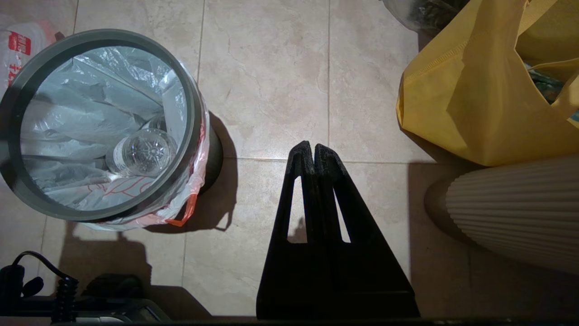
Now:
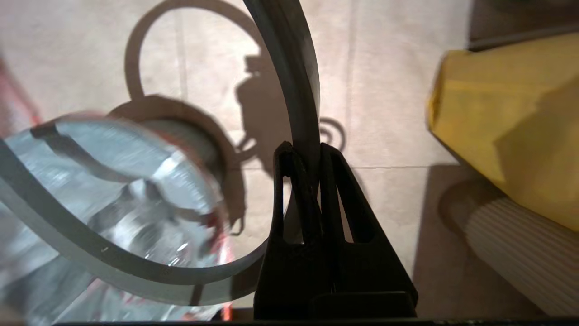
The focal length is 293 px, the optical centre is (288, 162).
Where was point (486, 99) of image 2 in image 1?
[433, 79]
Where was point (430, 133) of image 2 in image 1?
[403, 131]
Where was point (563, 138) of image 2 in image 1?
[487, 74]
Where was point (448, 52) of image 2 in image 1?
[406, 67]
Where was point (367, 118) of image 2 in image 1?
[344, 118]
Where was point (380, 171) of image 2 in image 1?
[361, 166]
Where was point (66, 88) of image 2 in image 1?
hidden
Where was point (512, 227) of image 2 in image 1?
[482, 179]
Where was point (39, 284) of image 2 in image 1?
[43, 167]
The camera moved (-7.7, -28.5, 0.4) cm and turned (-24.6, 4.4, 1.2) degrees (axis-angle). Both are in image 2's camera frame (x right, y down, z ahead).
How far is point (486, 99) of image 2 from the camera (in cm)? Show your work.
Same point in image 1: (433, 79)
Lens distortion: small
With the camera's turn undone = (433, 79) rotated by (24.6, -4.4, -1.2) degrees = (435, -84)
Disparity in y = -84 - 99 = -183 px
Pixels from centre = -84 - 162 = -246 px
Depth = (focal length * move down - pixels from centre * move ahead) / disparity = (293 * (-28.5) - (-246) * 0.4) / (-183) = (-8350.5 - (-98.4)) / (-183) = -8252.1 / (-183) = 45.1 cm
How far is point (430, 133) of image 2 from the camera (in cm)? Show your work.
Same point in image 1: (403, 131)
Lens distortion: small
With the camera's turn undone = (403, 131) rotated by (24.6, -4.4, -1.2) degrees = (391, -11)
Disparity in y = -11 - 133 = -144 px
Pixels from centre = -11 - 162 = -173 px
Depth = (focal length * move down - pixels from centre * move ahead) / disparity = (293 * (-28.5) - (-173) * 0.4) / (-144) = (-8350.5 - (-69.2)) / (-144) = -8281.3 / (-144) = 57.5 cm
